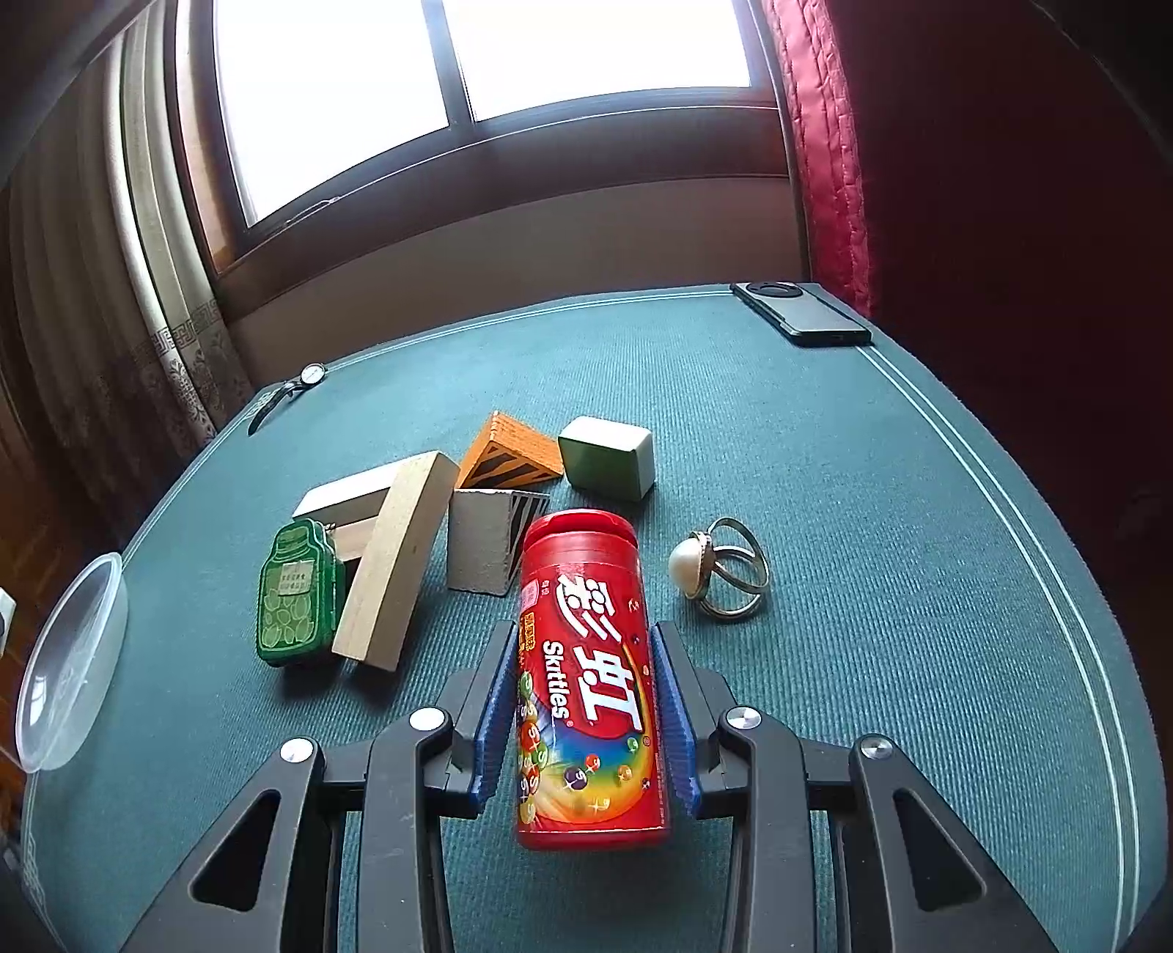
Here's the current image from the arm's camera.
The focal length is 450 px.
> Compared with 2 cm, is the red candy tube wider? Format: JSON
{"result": true}
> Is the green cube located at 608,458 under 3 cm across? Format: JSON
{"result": false}
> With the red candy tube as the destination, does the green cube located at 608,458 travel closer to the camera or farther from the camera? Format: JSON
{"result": "closer"}
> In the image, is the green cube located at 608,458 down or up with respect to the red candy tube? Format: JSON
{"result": "up"}
